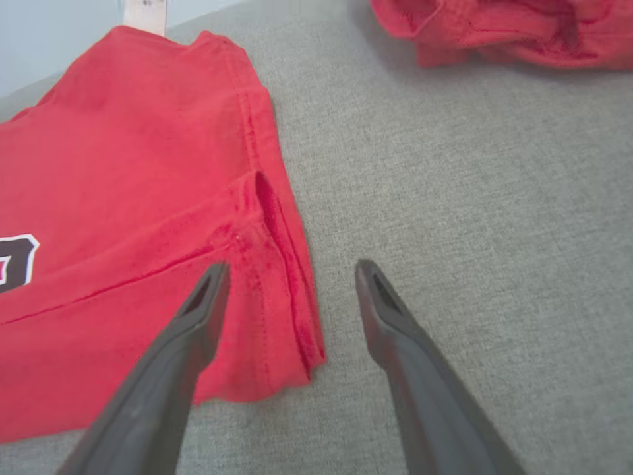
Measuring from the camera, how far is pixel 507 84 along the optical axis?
0.151 meters

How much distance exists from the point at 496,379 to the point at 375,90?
0.135 meters

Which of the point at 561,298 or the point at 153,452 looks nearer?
the point at 153,452

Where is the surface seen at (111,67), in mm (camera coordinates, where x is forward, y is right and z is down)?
(192, -121, -100)

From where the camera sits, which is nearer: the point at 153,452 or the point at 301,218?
the point at 153,452

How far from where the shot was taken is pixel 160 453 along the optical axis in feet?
0.192

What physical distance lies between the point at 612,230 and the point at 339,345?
3.81 inches

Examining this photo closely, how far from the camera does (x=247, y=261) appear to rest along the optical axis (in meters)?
0.121

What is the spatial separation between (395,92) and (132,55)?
5.87 inches

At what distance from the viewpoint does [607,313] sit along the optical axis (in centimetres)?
9.4

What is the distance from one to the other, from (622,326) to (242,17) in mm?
286

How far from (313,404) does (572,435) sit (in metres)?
0.067

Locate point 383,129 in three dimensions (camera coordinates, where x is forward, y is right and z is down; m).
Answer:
(0.149, 0.029, -0.047)

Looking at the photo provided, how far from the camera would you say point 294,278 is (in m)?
0.118

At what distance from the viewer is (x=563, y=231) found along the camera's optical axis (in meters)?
0.111

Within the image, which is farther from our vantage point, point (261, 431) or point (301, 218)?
point (301, 218)

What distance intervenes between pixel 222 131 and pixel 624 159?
0.165 meters

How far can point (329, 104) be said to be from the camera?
0.165 metres

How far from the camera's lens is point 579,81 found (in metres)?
0.145

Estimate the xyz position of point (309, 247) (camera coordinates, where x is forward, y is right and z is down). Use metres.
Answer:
(0.124, -0.003, 0.004)

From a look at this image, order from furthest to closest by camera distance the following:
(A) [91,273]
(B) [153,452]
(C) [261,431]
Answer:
1. (A) [91,273]
2. (C) [261,431]
3. (B) [153,452]

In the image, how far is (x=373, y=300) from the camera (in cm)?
8.6

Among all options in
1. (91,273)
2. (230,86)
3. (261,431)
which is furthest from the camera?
(230,86)
